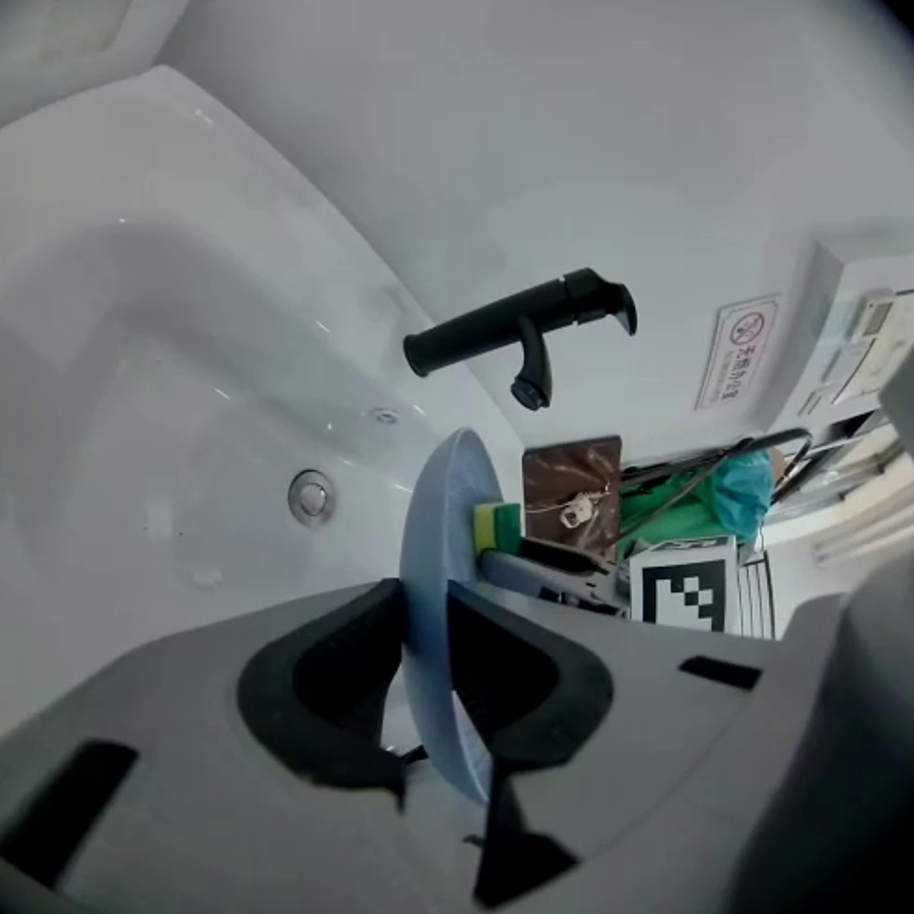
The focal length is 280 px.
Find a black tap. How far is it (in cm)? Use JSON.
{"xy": [578, 298], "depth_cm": 18.3}
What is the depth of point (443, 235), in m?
0.242
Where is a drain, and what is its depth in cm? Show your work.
Location: (311, 493)
Endpoints: (312, 470), (312, 526)
Size in the image = 526 - 470 = 56 px
Actual size ≈ 6.1 cm
Depth = focal length × actual size / size in the image = 280 × 6.1 / 56 = 30.5 cm
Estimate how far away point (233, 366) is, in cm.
20.6
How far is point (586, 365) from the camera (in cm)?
37.8
